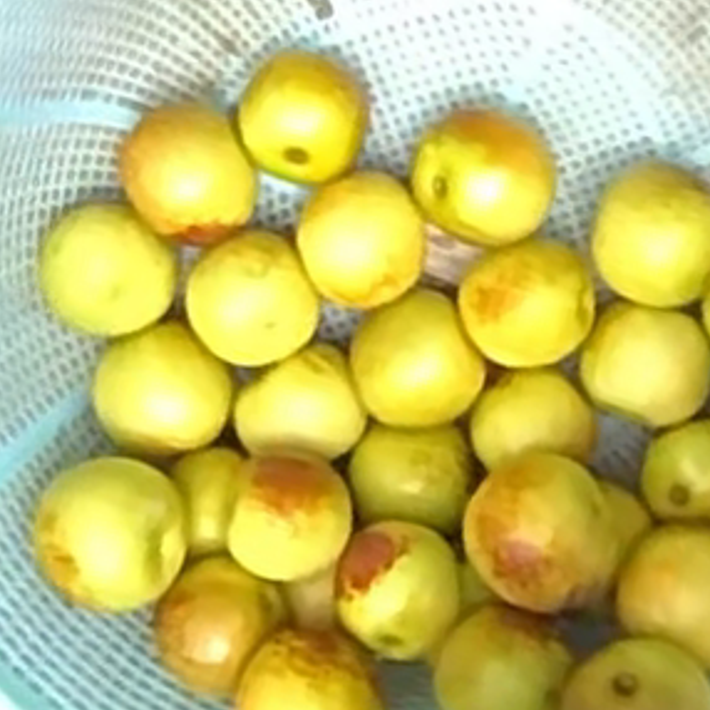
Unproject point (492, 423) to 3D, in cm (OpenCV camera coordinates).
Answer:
(3.6, 1.8, 41.3)

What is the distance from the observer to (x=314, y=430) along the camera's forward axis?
41.1 cm

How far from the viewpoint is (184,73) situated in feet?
1.348

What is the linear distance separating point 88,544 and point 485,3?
166mm

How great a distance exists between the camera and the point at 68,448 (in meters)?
0.425

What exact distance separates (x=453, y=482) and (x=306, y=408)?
0.042m

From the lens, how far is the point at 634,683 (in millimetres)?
373

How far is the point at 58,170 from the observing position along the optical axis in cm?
40.8

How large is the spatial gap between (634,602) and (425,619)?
0.051 meters

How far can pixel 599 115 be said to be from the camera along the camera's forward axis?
410 mm

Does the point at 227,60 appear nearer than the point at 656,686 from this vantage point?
No

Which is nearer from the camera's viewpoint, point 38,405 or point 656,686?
point 656,686

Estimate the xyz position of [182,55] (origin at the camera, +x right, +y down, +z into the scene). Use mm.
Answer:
(-45, -77, 408)

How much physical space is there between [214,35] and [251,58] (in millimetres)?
11

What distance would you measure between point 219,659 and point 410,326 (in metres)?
0.094

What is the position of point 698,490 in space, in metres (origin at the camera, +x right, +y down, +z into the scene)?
(0.088, 0.035, 0.408)

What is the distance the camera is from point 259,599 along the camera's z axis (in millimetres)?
401

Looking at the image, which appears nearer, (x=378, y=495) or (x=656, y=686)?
(x=656, y=686)

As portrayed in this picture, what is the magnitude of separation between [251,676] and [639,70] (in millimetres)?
179

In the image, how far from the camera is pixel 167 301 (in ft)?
1.352

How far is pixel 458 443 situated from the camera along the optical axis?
1.357ft
